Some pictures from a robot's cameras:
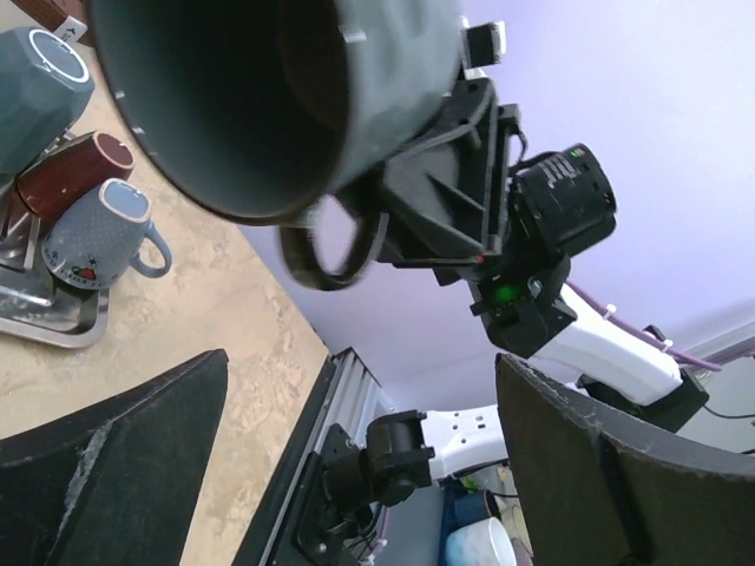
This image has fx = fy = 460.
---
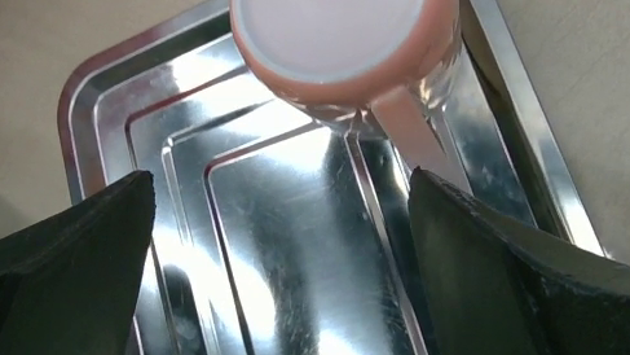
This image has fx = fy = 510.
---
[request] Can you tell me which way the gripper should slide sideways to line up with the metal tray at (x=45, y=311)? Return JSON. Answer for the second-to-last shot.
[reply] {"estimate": "left"}
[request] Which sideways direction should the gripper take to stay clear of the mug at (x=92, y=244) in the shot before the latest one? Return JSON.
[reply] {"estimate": "right"}
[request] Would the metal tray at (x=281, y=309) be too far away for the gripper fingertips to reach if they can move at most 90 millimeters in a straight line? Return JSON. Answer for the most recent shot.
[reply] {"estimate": true}
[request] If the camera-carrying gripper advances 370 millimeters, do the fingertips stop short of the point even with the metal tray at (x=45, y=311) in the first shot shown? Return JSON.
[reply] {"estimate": false}
